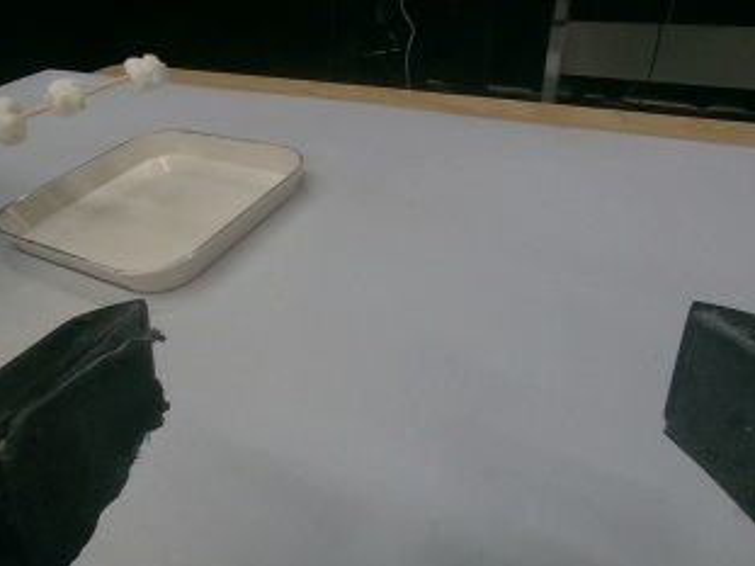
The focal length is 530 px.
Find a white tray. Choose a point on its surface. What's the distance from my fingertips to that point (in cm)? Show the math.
Where the fingertips would meet: pixel (397, 322), depth ≈ 11.2 cm
White tray: pixel (137, 219), depth ≈ 33.0 cm
Forward = object depth - fingertip depth = 33.0 - 11.2 = 21.8 cm
Right of the fingertips ≈ -14.6 cm
Down from the fingertips ≈ -5.1 cm
Total distance = sqrt(forward^2 + right^2 + down^2) = sqrt(21.8^2 + (-14.6)^2 + (-5.1)^2) = 26.7 cm
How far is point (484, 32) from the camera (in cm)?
164.3
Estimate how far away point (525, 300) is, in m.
0.247
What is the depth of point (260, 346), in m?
0.237
